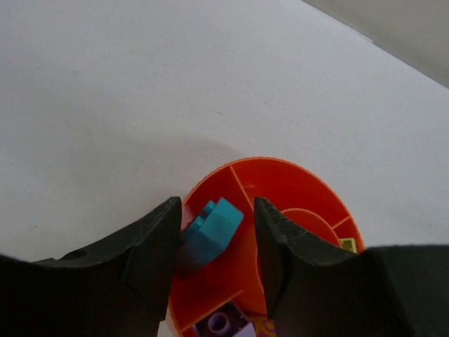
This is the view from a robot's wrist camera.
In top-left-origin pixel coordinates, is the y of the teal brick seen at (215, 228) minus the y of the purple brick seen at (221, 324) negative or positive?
negative
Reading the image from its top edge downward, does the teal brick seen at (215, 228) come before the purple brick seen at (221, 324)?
yes
